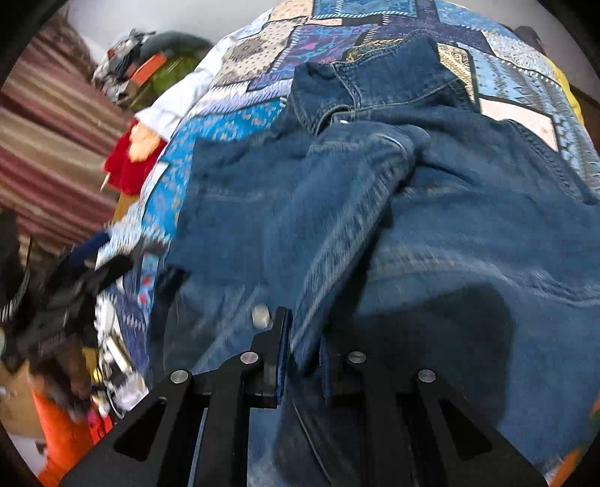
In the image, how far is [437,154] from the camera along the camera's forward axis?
152 millimetres

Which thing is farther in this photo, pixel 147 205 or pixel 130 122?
pixel 130 122

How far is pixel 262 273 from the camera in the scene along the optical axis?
0.674 feet

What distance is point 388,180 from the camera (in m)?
0.130

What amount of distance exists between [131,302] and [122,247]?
99 mm

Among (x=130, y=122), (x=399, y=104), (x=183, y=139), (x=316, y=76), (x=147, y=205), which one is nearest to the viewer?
(x=399, y=104)

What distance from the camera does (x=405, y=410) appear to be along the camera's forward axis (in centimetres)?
6.0

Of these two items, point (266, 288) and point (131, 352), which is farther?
point (131, 352)

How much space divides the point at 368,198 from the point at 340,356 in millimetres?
92

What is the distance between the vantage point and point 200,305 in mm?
248

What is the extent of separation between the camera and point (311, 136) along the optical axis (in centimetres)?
23.8

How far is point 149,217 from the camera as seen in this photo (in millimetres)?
317

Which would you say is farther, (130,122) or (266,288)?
(130,122)

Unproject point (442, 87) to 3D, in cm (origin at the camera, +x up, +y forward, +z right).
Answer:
(14.4, 13.3, 12.2)

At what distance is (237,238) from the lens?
0.834 ft

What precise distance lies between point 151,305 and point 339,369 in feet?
1.080

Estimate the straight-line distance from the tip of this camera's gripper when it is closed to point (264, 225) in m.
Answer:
0.120

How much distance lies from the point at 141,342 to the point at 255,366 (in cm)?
42.9

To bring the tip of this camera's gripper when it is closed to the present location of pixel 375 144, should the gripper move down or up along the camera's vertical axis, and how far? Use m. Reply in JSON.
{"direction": "up", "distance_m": 0.108}

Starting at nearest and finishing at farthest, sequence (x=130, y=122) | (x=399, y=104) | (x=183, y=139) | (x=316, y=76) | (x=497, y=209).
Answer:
(x=497, y=209) → (x=399, y=104) → (x=316, y=76) → (x=183, y=139) → (x=130, y=122)

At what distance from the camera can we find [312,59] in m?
0.289

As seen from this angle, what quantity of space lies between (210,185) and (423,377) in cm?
32.1

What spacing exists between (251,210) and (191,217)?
108mm

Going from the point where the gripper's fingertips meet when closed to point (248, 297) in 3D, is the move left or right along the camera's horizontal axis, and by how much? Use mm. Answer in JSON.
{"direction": "left", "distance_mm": 50}

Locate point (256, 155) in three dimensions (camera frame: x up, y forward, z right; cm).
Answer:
(12.8, 28.1, -6.0)

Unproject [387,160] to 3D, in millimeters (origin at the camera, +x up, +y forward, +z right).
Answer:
(59, 131, 54)

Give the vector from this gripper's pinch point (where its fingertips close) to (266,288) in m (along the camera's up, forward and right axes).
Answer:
(0.006, 0.064, -0.032)
